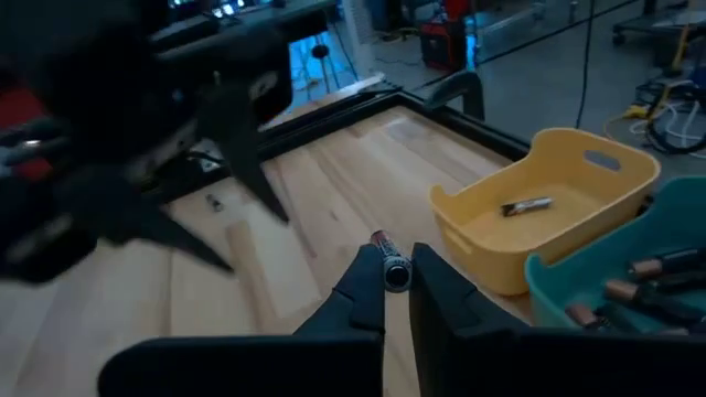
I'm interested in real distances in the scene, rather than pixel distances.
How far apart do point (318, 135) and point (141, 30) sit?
411 mm

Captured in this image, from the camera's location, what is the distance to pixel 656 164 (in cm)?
24.9

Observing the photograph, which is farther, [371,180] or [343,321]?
[371,180]

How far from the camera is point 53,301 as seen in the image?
0.397 metres

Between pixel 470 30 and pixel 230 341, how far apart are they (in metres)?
3.472

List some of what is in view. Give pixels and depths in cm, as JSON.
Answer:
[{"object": "teal tray", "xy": [652, 298], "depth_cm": 22.3}]

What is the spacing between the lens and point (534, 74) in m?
2.655

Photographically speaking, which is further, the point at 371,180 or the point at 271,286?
the point at 371,180

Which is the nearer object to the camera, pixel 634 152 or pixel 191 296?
pixel 634 152

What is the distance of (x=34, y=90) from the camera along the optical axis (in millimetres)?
152

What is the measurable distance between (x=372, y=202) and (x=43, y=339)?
0.357m

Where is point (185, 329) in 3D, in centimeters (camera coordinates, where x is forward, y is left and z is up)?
(31.7, 15.0, -11.4)

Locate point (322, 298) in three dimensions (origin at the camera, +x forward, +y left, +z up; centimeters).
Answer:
(30.8, 2.8, -8.3)

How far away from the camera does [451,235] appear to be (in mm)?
265

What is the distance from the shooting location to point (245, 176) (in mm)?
188

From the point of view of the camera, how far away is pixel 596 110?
2055 mm

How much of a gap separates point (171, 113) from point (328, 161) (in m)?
0.315

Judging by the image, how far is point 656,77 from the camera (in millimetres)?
2135
